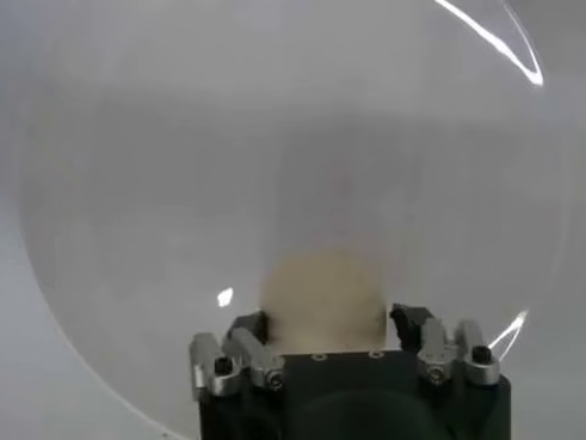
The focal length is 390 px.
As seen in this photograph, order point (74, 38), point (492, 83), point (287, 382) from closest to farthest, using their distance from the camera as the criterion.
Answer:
point (287, 382)
point (74, 38)
point (492, 83)

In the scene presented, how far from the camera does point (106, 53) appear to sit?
22.9 cm

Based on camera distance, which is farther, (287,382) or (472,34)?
(472,34)

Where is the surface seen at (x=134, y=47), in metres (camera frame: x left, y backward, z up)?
(0.091, -0.231, 0.099)

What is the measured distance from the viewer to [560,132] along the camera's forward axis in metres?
0.250

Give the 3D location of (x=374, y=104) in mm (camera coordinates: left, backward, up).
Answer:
(-51, -247, 72)

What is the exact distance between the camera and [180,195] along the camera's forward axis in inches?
9.38

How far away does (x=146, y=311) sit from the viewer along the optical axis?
235 millimetres

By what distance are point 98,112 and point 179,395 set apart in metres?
0.170

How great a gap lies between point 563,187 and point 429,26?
0.138 meters

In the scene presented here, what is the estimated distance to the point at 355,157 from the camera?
0.246 m

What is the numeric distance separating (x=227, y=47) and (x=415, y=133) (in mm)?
127

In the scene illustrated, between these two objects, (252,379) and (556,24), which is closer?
(252,379)

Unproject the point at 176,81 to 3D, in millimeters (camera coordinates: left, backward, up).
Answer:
(69, -237, 81)

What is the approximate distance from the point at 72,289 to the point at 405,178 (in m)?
0.210

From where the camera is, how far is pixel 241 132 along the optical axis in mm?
241

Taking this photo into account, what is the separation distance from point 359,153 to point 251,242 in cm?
8.7

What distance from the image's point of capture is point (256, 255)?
241 mm

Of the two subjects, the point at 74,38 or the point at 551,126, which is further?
the point at 551,126

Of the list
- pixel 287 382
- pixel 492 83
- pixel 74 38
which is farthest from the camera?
pixel 492 83

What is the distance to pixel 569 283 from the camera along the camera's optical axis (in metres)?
0.256

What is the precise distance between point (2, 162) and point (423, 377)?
25.0 cm

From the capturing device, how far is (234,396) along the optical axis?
0.141m
